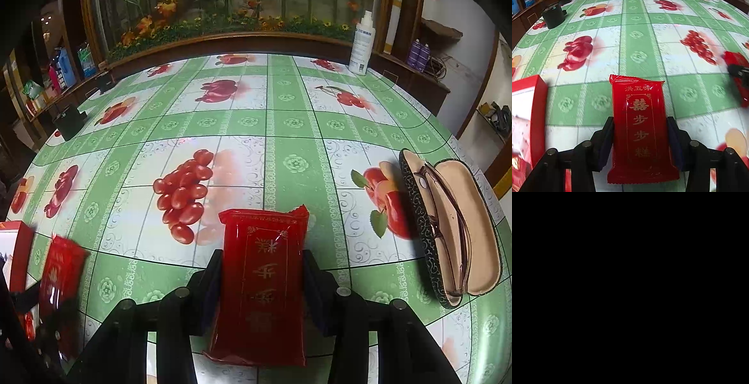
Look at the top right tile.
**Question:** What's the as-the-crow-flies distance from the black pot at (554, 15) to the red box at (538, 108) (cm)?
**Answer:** 26 centimetres

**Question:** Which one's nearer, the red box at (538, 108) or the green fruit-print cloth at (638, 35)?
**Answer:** the red box

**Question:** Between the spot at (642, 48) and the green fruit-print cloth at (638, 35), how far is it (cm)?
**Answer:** 4 centimetres

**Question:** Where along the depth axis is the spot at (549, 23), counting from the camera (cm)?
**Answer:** 24 centimetres

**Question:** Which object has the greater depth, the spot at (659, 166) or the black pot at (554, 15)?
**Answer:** the black pot at (554, 15)

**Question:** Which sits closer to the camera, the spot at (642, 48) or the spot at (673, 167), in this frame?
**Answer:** the spot at (673, 167)

